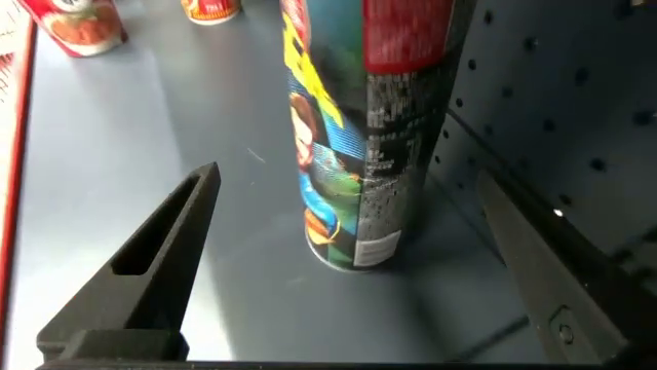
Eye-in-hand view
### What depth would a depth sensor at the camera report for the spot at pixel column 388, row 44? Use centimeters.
9.5 cm

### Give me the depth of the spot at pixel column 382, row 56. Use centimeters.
9.7 cm

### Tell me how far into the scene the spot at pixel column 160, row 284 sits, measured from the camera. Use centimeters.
7.8 cm

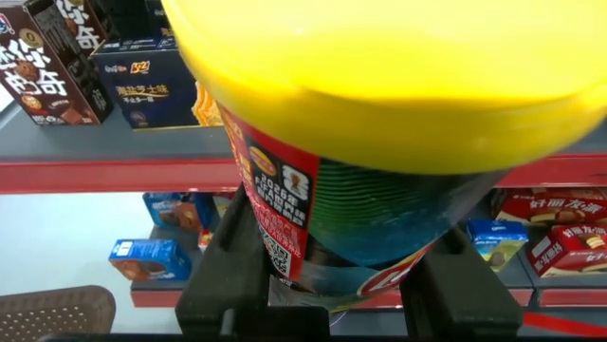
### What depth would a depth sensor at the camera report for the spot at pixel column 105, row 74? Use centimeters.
33.9 cm

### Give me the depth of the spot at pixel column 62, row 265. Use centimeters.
115.0 cm

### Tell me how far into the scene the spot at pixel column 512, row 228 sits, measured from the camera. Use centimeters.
60.3 cm

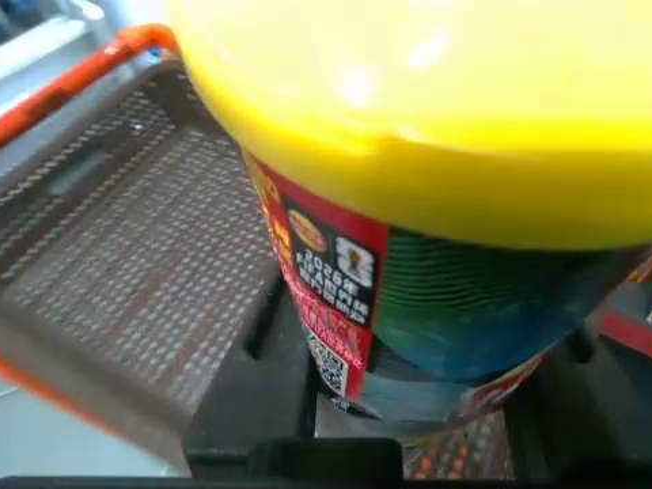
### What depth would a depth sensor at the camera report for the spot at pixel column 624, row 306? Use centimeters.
64.1 cm

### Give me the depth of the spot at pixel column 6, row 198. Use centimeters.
45.6 cm

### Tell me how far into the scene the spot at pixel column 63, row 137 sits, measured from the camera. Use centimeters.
48.4 cm

